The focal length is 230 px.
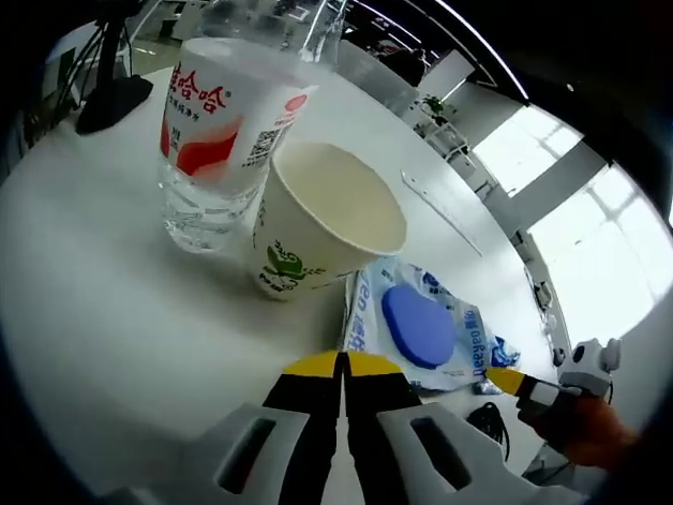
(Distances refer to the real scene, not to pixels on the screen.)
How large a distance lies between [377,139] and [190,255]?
0.428 meters

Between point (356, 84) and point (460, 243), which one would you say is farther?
point (356, 84)

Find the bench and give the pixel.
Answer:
[90,308]

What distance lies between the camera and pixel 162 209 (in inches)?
4.64

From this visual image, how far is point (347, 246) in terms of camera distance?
8.4 centimetres

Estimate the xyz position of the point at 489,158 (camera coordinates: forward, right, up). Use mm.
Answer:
(3158, 2750, 1713)

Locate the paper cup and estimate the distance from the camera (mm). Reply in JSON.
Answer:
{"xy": [315, 227], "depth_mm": 80}

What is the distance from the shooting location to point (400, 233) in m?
0.110

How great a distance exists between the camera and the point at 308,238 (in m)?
0.086

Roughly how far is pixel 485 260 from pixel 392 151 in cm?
34.8

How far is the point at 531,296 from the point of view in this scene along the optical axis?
848mm

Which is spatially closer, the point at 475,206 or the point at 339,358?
the point at 339,358

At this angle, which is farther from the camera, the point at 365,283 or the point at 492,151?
the point at 492,151

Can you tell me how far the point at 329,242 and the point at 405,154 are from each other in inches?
19.58

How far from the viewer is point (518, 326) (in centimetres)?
44.0

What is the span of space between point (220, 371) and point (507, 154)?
4377 millimetres

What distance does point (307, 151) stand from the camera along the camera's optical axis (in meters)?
0.104

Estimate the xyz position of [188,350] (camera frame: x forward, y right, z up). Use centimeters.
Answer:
(9.3, -7.9, -5.1)

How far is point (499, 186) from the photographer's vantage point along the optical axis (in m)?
1.200
